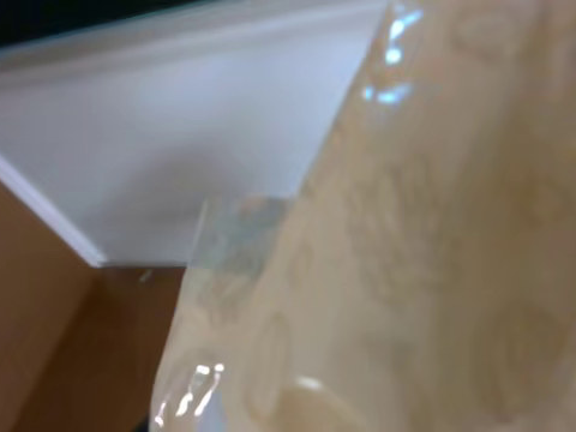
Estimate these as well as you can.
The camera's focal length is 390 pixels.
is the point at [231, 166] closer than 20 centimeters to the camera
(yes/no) No.
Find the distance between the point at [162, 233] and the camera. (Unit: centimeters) 63.6
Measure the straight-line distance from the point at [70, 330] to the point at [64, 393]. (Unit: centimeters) 11.2
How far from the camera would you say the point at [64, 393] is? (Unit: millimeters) 589
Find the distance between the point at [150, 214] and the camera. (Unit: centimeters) 60.2
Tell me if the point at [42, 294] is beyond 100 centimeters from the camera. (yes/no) No.
